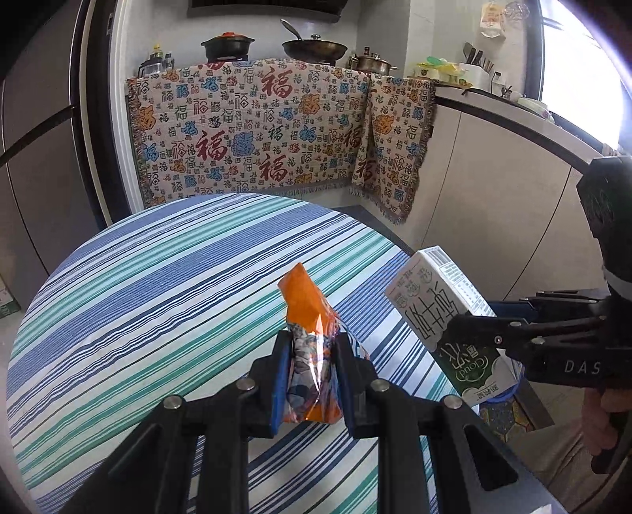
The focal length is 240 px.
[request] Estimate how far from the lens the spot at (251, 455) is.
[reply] 0.138 m
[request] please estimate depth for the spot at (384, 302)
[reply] 0.270 m
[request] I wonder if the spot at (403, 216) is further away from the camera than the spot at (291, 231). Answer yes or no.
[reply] yes
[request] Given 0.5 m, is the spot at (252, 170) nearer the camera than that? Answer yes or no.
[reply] no
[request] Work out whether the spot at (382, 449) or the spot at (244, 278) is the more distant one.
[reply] the spot at (244, 278)
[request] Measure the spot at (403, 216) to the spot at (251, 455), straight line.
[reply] 0.989 m
